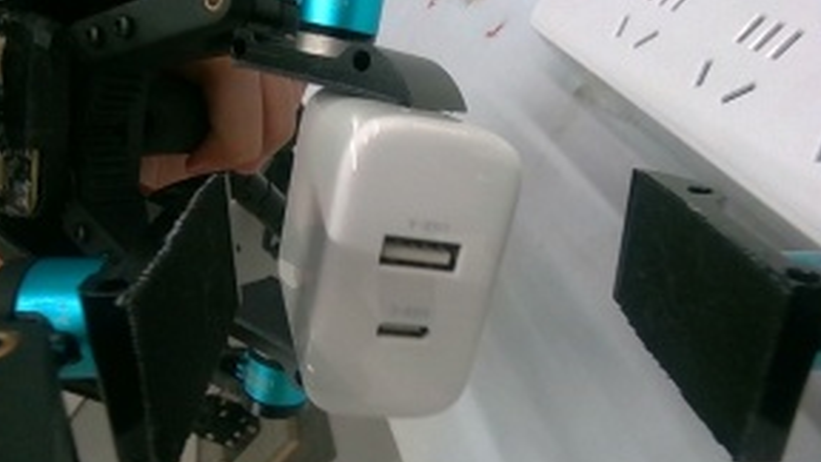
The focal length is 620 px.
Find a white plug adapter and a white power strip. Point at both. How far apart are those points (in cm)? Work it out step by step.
White plug adapter: pixel (406, 178), depth ≈ 8.8 cm
White power strip: pixel (776, 21), depth ≈ 14.8 cm
Offset in the image plane ≈ 10.2 cm
Depth offset = 14.8 − 8.8 = 6.0 cm
Distance = √(offset in the image plane² + depth offset²) = √(10.2² + 6.0²) = 11.8 cm
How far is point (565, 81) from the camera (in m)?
0.252
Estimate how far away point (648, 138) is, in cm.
20.3
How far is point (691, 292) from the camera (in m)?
0.089
